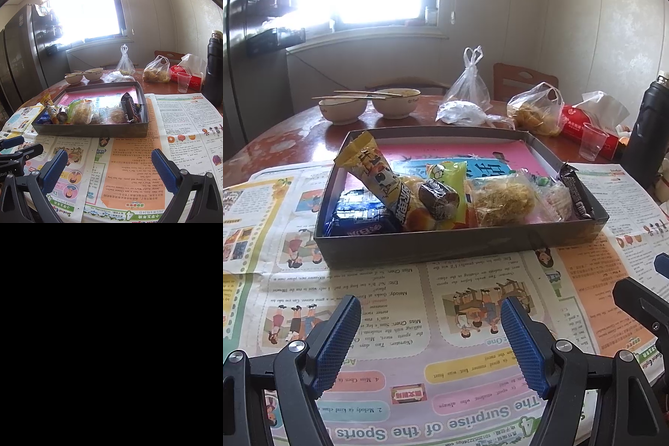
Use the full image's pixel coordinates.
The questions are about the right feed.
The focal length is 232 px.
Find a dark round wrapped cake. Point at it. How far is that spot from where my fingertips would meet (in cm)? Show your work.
Where the fingertips would meet: pixel (432, 298), depth ~ 13.1 cm
Dark round wrapped cake: pixel (438, 199), depth ~ 18.1 cm
Ahead = object depth - fingertip depth = 18.1 - 13.1 = 5.0 cm
Right of the fingertips ~ 0.4 cm
Down from the fingertips ~ -6.5 cm
Total distance = sqrt(ahead**2 + right**2 + down**2) = sqrt(5.0**2 + 0.4**2 + (-6.5)**2) = 8.2 cm
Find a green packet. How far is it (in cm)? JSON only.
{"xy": [450, 173], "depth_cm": 22.3}
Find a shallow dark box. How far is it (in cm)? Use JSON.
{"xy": [456, 248], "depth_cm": 19.7}
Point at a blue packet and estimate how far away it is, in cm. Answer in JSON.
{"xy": [363, 218], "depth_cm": 19.1}
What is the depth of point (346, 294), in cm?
17.9
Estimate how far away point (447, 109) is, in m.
0.410
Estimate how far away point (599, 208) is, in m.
0.222
